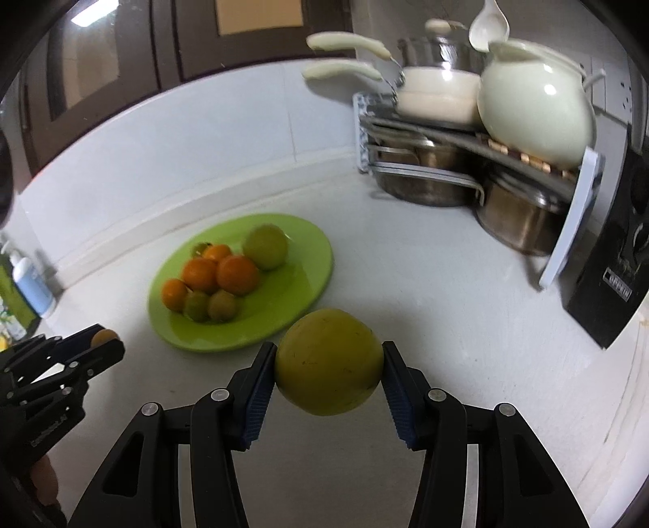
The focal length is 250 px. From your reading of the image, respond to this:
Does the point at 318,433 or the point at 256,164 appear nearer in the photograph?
the point at 318,433

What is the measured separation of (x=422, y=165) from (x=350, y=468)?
36.0cm

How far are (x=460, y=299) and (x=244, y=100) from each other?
1.408 feet

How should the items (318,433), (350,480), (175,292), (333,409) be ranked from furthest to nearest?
(175,292) > (318,433) > (350,480) > (333,409)

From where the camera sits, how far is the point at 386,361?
10.0 centimetres

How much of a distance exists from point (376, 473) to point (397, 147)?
37.7cm

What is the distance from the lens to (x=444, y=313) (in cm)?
21.3

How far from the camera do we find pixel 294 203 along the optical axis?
1.326 feet

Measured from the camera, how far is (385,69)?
29.8cm

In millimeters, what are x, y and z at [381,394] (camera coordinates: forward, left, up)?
(166, -39, -83)

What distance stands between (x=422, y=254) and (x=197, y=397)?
27.3cm

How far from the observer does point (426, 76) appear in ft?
0.797

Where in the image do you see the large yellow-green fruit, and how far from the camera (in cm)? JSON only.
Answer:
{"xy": [329, 362], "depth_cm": 9.2}

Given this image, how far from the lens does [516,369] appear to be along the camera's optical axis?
0.517 ft

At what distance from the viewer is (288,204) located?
0.401 meters

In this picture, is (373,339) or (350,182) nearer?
(373,339)

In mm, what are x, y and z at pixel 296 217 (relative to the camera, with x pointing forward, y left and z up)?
(321, 41, 81)

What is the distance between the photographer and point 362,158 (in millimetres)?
445
